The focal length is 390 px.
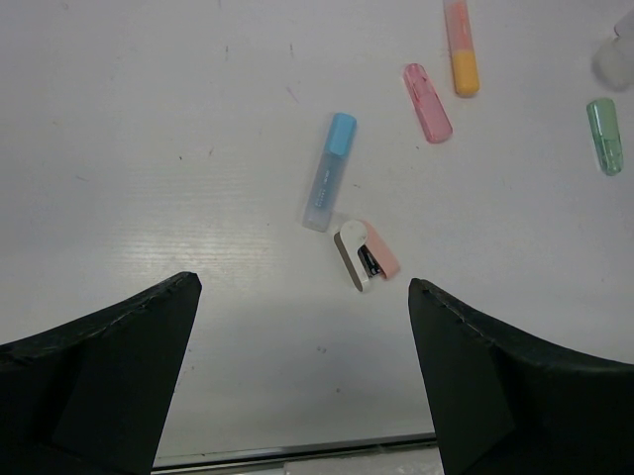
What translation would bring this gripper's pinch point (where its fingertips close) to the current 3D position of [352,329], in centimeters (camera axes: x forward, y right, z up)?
(21.4, 3.9, -6.6)

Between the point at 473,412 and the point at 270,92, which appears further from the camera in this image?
the point at 270,92

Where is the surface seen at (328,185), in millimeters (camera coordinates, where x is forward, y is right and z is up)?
(366, 11, 52)

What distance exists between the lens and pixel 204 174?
0.360 meters

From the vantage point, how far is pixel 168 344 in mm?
123

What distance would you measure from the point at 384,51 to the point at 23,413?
0.425 m

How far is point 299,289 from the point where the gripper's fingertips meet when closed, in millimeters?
213

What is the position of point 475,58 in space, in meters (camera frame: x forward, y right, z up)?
(0.404, 0.165, 0.191)

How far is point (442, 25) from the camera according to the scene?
417 millimetres

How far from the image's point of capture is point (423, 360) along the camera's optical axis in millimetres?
128

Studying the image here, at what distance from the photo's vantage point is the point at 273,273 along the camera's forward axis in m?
0.359

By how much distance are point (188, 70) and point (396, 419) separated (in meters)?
0.384

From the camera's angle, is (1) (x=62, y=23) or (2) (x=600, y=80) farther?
(2) (x=600, y=80)

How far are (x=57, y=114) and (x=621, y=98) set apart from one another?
593 mm

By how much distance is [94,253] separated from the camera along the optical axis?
0.337 metres

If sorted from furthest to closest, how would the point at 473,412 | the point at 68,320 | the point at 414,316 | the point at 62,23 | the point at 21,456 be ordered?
1. the point at 62,23
2. the point at 68,320
3. the point at 414,316
4. the point at 473,412
5. the point at 21,456

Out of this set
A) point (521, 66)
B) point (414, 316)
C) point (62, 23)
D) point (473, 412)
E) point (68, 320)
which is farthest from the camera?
point (521, 66)

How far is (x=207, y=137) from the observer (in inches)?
14.35

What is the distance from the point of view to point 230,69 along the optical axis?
375 millimetres

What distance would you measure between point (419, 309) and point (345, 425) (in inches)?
10.37

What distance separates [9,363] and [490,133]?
1.447ft

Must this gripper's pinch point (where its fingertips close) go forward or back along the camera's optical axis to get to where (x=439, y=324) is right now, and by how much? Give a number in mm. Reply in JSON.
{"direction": "back", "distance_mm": 39}

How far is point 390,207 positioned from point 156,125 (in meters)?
0.235

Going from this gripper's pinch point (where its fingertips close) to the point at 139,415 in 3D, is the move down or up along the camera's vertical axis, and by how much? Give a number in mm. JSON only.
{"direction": "down", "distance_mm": 30}

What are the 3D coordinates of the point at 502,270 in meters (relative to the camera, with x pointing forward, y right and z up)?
(0.394, 0.189, -0.030)

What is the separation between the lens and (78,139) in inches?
13.65

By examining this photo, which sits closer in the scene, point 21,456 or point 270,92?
point 21,456
